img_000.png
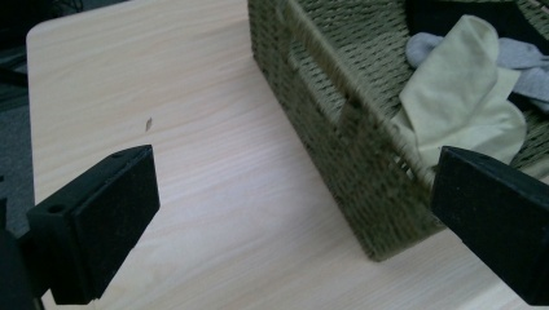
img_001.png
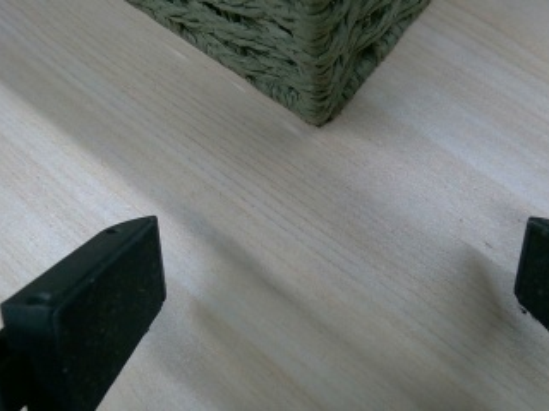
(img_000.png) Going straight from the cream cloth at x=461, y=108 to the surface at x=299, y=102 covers 14.8 centimetres.
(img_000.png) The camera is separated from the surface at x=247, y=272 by 21.9 centimetres.
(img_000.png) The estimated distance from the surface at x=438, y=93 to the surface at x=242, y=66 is 20.7 centimetres.
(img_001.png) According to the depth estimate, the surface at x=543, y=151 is 11.1 centimetres from the camera.
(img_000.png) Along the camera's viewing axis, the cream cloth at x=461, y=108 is 25.2 centimetres out.
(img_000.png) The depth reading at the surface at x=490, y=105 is 25.5 centimetres.
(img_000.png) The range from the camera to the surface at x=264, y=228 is 23.6 centimetres.
